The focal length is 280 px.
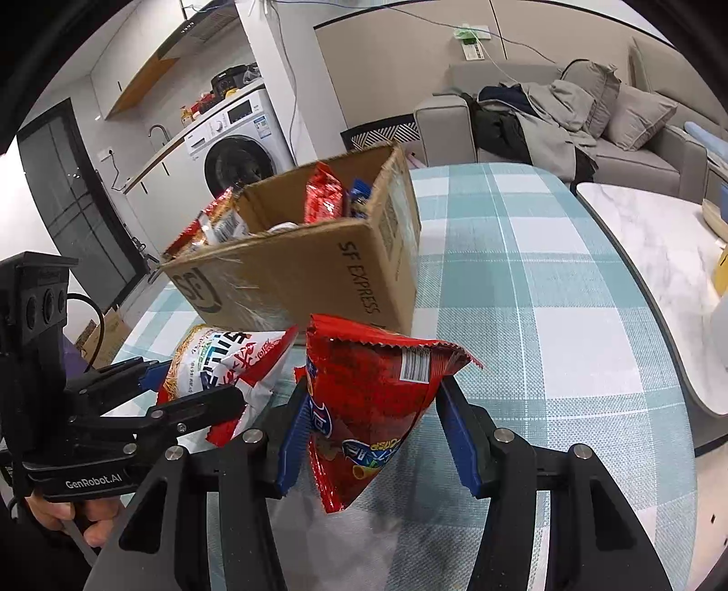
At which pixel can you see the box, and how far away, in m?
(319, 273), 0.155 m

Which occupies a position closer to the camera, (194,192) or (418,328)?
(418,328)

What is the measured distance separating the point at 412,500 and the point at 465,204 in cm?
33.3

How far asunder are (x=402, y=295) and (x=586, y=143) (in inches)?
44.52

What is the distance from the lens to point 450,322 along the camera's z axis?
20.6cm

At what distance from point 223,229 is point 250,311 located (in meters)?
0.07

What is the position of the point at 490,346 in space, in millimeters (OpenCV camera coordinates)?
(79, 23, 182)

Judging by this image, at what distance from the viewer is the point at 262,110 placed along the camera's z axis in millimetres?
1021

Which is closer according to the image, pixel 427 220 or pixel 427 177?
pixel 427 220

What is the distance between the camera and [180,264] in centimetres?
18.3

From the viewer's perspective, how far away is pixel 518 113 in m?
0.75

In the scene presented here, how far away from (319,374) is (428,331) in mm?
122

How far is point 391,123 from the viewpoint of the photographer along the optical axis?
4.638ft

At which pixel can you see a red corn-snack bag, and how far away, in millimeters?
(373, 409), 102 millimeters

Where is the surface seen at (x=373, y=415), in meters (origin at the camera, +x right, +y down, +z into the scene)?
(-0.001, 0.039, 0.103)

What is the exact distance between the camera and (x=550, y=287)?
0.20 meters

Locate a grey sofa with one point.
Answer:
(632, 161)

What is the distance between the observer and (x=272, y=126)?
109.6 cm

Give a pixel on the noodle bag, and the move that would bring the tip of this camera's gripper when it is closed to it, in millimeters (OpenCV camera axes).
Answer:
(223, 364), offset (-86, -8, 8)

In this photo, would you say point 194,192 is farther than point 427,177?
Yes

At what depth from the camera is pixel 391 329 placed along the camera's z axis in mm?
180

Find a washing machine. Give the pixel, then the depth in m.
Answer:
(237,150), 1.204 m
